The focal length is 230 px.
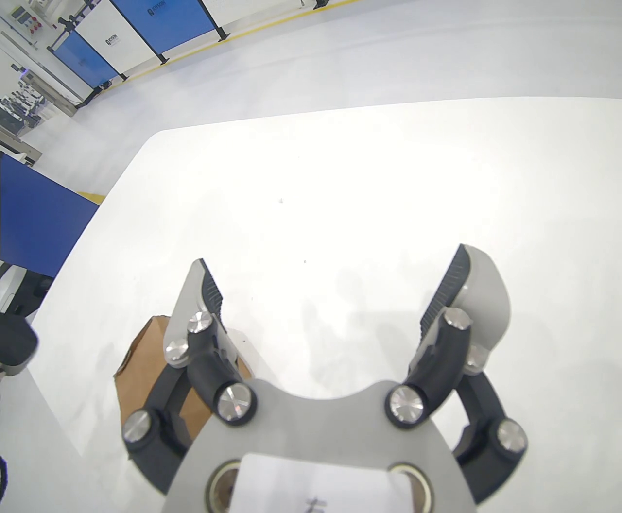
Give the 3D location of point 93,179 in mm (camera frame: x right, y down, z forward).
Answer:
(-2490, -676, 2391)

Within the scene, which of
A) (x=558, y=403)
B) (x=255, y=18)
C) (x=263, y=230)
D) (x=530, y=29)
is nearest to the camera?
(x=558, y=403)

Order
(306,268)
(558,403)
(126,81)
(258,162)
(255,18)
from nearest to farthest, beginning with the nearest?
(558,403) < (306,268) < (258,162) < (255,18) < (126,81)

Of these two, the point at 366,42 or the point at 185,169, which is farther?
the point at 366,42

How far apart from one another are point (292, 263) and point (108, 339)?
32.4 centimetres

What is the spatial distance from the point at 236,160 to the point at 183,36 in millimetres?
4242

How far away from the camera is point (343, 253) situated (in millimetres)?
266

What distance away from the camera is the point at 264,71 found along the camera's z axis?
2.10 m

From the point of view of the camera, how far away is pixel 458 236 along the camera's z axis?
233 mm

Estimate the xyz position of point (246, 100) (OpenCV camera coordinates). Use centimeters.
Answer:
(-60.7, -119.2, 194.6)

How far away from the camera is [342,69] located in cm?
167.6

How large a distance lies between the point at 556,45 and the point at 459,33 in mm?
561

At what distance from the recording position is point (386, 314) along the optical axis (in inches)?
8.75

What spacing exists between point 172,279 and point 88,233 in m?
0.36

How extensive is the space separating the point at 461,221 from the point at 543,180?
0.299 feet

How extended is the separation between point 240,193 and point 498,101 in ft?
1.24

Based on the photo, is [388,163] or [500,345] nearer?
[500,345]

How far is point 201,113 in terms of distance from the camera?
2131 mm

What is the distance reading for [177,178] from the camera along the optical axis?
463 millimetres

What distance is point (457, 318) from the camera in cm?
7.5

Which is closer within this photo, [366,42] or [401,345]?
[401,345]

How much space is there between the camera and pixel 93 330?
0.35 meters

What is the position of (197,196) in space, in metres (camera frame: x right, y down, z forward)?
(-0.217, -0.082, 0.411)
